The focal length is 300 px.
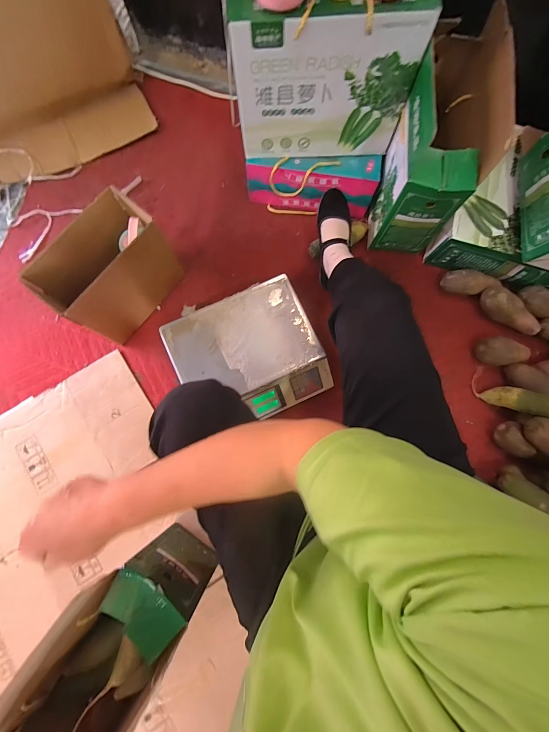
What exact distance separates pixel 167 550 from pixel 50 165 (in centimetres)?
112.5

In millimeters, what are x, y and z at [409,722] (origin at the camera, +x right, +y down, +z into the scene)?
(58, 155, 131)

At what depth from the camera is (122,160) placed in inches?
36.78

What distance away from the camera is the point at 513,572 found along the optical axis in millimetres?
122

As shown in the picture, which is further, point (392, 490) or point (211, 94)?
point (211, 94)

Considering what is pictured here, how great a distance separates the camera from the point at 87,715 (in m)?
0.496

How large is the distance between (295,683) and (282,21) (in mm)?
857

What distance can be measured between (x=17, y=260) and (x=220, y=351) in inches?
27.18

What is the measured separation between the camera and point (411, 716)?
132 millimetres

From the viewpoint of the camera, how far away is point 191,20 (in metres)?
0.866

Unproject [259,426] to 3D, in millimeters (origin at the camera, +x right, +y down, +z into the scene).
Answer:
(-14, 53, 268)

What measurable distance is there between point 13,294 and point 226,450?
95.2 centimetres

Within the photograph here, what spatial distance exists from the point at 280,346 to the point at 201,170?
0.632m

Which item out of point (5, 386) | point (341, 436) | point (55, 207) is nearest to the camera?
point (341, 436)

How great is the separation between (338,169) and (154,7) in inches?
28.54

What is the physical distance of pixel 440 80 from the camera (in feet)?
2.568

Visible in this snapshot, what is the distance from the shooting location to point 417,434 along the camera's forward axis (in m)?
0.438

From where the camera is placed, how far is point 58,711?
538 millimetres

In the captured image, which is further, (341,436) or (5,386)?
(5,386)

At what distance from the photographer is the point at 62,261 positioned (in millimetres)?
661

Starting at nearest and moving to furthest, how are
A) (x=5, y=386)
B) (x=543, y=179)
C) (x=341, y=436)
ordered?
(x=341, y=436)
(x=543, y=179)
(x=5, y=386)

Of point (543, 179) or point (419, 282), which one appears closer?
point (543, 179)

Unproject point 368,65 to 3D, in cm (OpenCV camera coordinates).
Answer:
(17.8, -56.8, 57.1)
